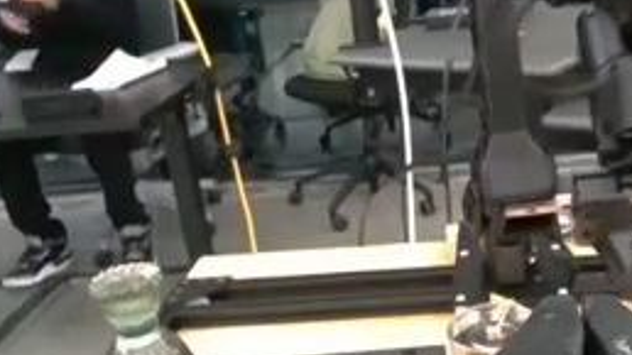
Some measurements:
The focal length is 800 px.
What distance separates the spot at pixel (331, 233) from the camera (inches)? About 114.1 in from the camera.
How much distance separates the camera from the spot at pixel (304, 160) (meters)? Roughly 3.646 m.
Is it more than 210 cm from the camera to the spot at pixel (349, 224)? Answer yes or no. yes
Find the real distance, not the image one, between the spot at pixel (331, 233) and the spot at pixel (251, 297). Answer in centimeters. That's roughly 198.0 cm.
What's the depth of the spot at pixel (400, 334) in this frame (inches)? I'd estimate 31.7 in.
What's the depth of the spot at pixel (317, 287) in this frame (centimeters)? Depth: 90.9 cm.
